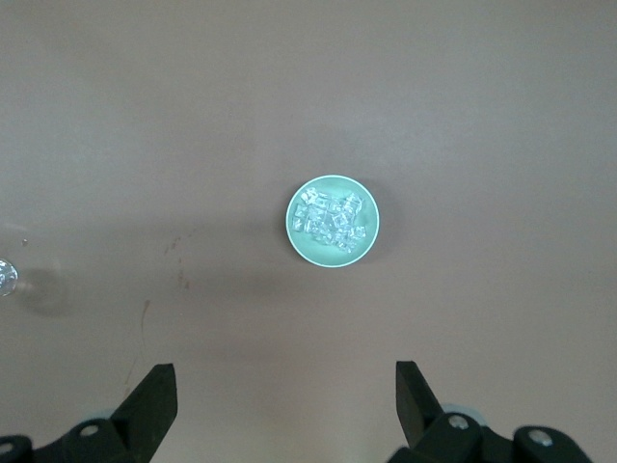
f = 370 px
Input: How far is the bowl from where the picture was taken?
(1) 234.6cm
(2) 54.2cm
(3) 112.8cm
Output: 2
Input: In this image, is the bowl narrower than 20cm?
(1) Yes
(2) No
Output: 1
